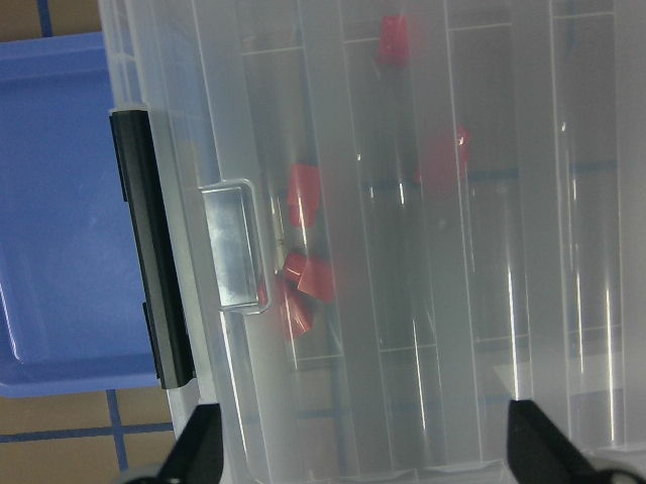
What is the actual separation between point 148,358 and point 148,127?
27.8cm

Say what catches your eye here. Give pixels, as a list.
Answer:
- lid (302, 282)

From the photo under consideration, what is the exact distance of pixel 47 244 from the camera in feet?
1.493

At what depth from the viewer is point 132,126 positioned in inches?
10.65

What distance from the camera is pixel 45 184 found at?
0.446 meters

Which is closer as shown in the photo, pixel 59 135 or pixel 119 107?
pixel 119 107

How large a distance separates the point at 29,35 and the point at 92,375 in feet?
1.069

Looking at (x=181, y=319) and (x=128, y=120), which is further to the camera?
(x=181, y=319)

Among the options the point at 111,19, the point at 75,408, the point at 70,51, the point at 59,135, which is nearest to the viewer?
the point at 111,19

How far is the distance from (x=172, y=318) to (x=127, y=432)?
27.7 centimetres

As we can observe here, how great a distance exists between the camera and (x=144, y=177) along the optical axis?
10.91 inches

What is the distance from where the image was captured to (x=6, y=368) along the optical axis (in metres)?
0.461

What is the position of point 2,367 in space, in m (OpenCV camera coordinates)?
(-0.319, 0.122, 0.459)

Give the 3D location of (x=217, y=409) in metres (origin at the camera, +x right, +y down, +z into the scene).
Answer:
(-0.033, 0.051, 0.143)

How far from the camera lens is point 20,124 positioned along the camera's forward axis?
1.431 ft

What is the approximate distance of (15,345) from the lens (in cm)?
47.0

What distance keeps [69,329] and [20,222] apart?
4.51 inches

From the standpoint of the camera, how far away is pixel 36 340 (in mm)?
472
